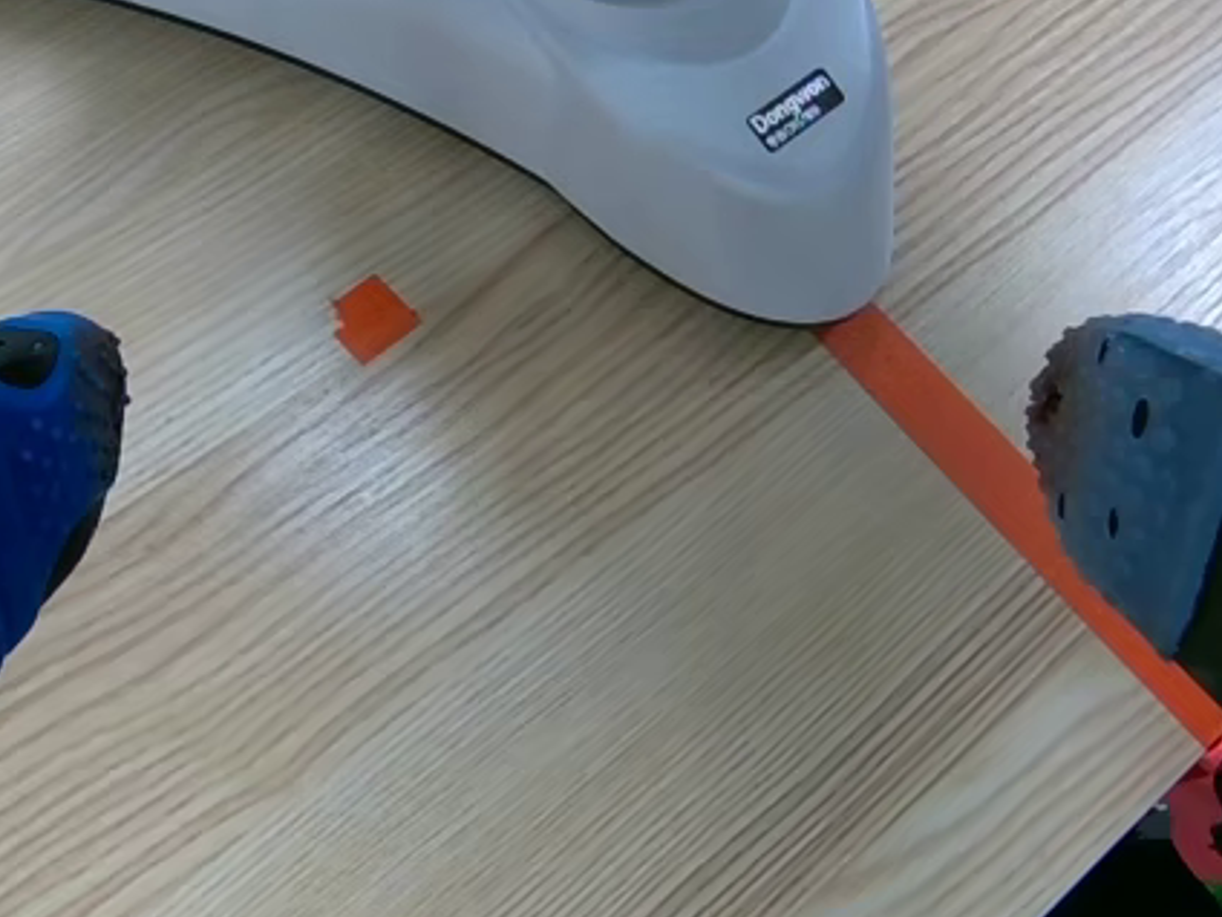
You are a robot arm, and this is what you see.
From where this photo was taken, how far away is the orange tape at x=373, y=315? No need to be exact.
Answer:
Around 30 cm.
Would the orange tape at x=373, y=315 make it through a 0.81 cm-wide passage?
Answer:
No.
